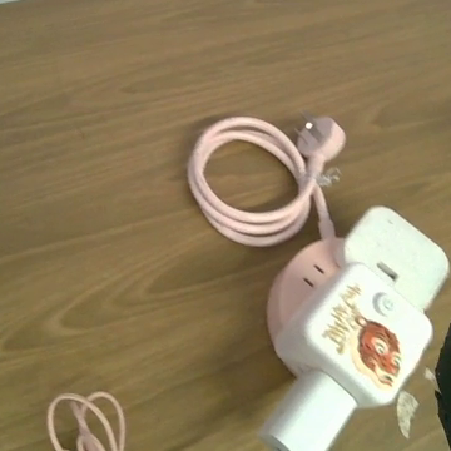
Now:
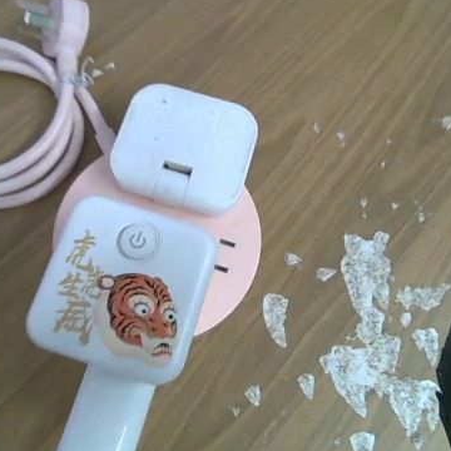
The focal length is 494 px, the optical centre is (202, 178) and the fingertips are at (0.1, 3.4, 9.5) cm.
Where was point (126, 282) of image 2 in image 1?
[374, 327]
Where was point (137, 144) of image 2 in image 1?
[365, 241]
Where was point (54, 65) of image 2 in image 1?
[305, 162]
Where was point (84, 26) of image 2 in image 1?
[338, 146]
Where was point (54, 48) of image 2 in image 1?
[311, 151]
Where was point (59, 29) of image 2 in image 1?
[324, 141]
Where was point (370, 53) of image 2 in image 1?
out of view
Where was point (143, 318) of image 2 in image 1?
[379, 355]
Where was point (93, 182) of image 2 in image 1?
[321, 253]
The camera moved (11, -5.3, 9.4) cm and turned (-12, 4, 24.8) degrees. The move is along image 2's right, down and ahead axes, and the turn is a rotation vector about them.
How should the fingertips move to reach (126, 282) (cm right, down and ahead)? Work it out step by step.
Match in image 1: (374, 327)
Lens distortion: small
Without the rotation = (374, 327) rotated by (12, -4, -24.8) degrees = (356, 147)
Shift in x = 356 - 126 = 230 px
Pixels from centre = 356 - 202 = 154 px
Depth = (focal length * move right - pixels from centre * move ahead) / shift = (494 * 11 - 154 * 9.4) / 230 = (5434 - 1447.6) / 230 = 3986.4 / 230 = 17.3 cm
Right of the camera = (x - centre x) * depth / focal length = (126 - 202) * 17.3 / 494 = -2.7 cm
Down from the camera = (y - centre y) * depth / focal length = (282 - 178) * 17.3 / 494 = 3.6 cm
From the fingertips = (right, down, depth) - fingertips = (-2.7, 3.6, 17.3) - (0.1, 3.4, 9.5) = (-2.8, 0.2, 7.8) cm
Between the fingers? no
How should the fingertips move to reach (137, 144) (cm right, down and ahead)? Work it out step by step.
Match in image 1: (365, 241)
Lens distortion: small
Without the rotation = (365, 241) rotated by (12, -4, -24.8) degrees = (319, 74)
Shift in x = 319 - 137 = 182 px
Pixels from centre = 319 - 202 = 117 px
Depth = (focal length * move right - pixels from centre * move ahead) / shift = (494 * 11 - 117 * 9.4) / 182 = (5434 - 1099.8) / 182 = 4334.2 / 182 = 23.8 cm
Right of the camera = (x - centre x) * depth / focal length = (137 - 202) * 23.8 / 494 = -3.1 cm
Down from the camera = (y - centre y) * depth / focal length = (144 - 178) * 23.8 / 494 = -1.6 cm
From the fingertips = (right, down, depth) - fingertips = (-3.1, -1.6, 23.8) - (0.1, 3.4, 9.5) = (-3.2, -5.0, 14.3) cm
Between the fingers? no
